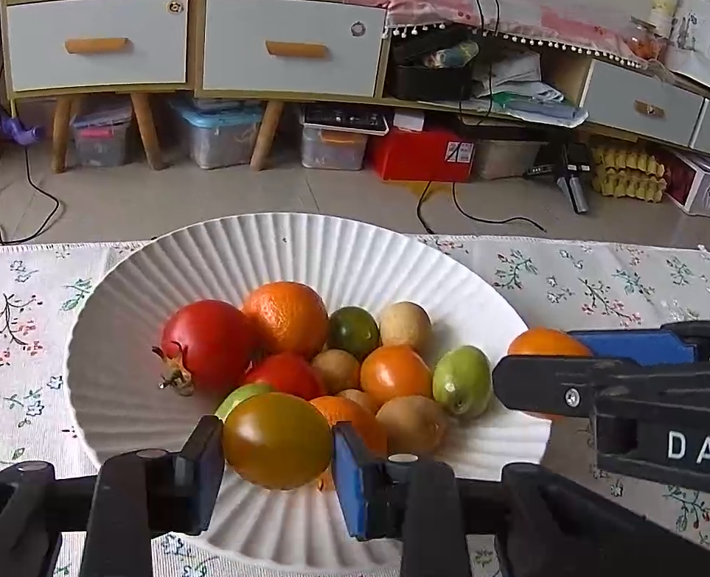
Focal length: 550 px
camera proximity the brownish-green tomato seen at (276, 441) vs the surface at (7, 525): The surface at (7, 525).
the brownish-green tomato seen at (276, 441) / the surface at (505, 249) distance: 29.3 centimetres.
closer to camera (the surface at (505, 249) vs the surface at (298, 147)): The surface at (505, 249).
